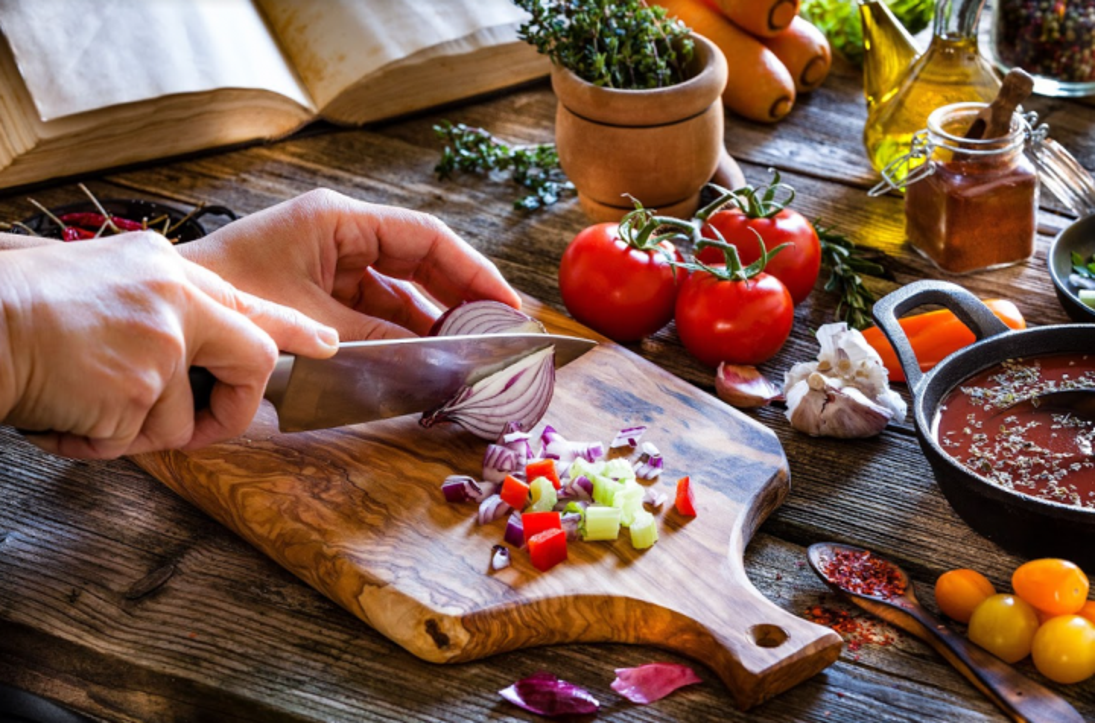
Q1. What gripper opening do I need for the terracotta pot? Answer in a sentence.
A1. To fit around the terracotta pot, the fingers should spread 0.104 meters.

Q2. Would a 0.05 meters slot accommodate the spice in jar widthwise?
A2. no

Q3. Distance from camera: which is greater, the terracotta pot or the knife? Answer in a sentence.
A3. In this photo, of the terracotta pot and the knife, the more distant one is the terracotta pot.

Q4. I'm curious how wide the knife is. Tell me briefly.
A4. The knife measures 0.040 meters across.

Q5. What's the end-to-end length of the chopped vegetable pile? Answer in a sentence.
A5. Based on the photo, the length of the chopped vegetable pile is estimated at 0.123 meters.

